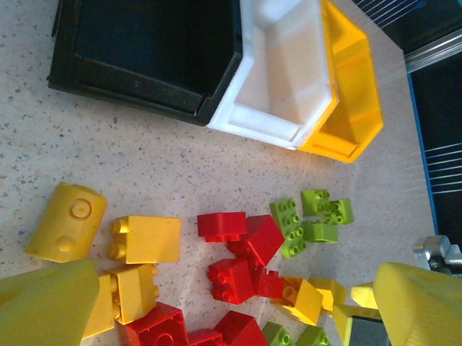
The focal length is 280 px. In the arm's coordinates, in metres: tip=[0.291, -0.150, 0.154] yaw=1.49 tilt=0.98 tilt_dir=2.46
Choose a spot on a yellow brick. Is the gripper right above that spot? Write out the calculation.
Yellow brick: pixel (145, 239)
Spot straight below the gripper: (114, 264)
Error right in the picture ≈ 0.015 m
Error up in the picture ≈ 0.016 m
Picture right, in the arm's axes = (cos(yaw), sin(yaw)) = (cos(1.49), sin(1.49)) = (0.081, 0.997)
Picture up, in the arm's axes = (-sin(yaw), cos(yaw)) = (-0.997, 0.081)
Move = error right * picture right + error up * picture up = 0.015 * (0.081, 0.997) + 0.016 * (-0.997, 0.081) = (-0.015, 0.016) m
New position = tip + move = (0.291, -0.150) + (-0.015, 0.016) = (0.276, -0.134) m
Length of the move = sqrt((-0.015)^2 + 0.016^2) = 0.022 m
Lined up (within 0.02 m)? 0.022 >= 0.02, so no
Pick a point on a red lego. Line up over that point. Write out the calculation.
Red lego: pixel (220, 227)
Spot straight below the gripper: (114, 264)
Error right in the picture ≈ 0.078 m
Error up in the picture ≈ 0.028 m
Picture right, in the arm's axes = (cos(yaw), sin(yaw)) = (cos(1.49), sin(1.49)) = (0.081, 0.997)
Picture up, in the arm's axes = (-sin(yaw), cos(yaw)) = (-0.997, 0.081)
Move = error right * picture right + error up * picture up = 0.078 * (0.081, 0.997) + 0.028 * (-0.997, 0.081) = (-0.022, 0.080) m
New position = tip + move = (0.291, -0.150) + (-0.022, 0.080) = (0.269, -0.070) m
Length of the move = sqrt((-0.022)^2 + 0.080^2) = 0.083 m
Already lined up (within 0.02 m)? 0.083 >= 0.02, so no
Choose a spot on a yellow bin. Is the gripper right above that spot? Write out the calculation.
Yellow bin: pixel (356, 107)
Spot straight below the gripper: (114, 264)
Error right in the picture ≈ 0.289 m
Error up in the picture ≈ 0.204 m
Picture right, in the arm's axes = (cos(yaw), sin(yaw)) = (cos(1.49), sin(1.49)) = (0.081, 0.997)
Picture up, in the arm's axes = (-sin(yaw), cos(yaw)) = (-0.997, 0.081)
Move = error right * picture right + error up * picture up = 0.289 * (0.081, 0.997) + 0.204 * (-0.997, 0.081) = (-0.180, 0.305) m
New position = tip + move = (0.291, -0.150) + (-0.180, 0.305) = (0.111, 0.155) m
Length of the move = sqrt((-0.180)^2 + 0.305^2) = 0.354 m
Lined up (within 0.02 m)? 0.354 >= 0.02, so no
